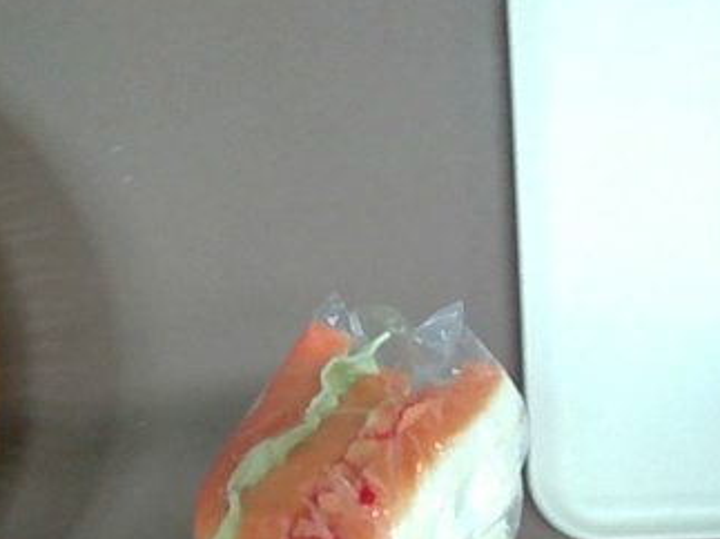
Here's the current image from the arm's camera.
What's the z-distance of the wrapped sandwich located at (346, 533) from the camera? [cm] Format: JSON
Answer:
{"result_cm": 13.5}
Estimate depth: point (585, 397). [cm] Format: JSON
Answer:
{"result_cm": 38.0}
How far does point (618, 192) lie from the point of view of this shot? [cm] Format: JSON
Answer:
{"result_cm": 37.6}
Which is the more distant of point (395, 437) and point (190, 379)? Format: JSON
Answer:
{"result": "point (190, 379)"}
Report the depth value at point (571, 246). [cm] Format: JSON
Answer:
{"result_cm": 37.9}
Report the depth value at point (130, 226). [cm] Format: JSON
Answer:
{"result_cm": 40.4}
